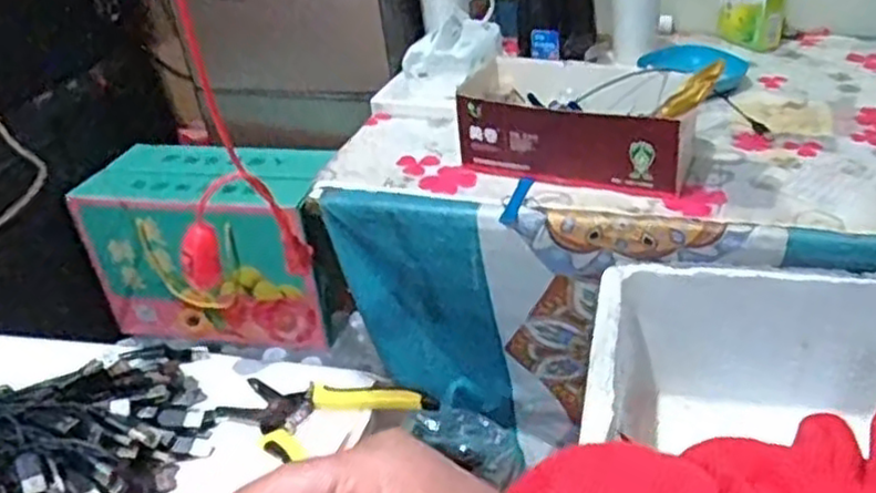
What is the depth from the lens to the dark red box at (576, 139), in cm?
88.7
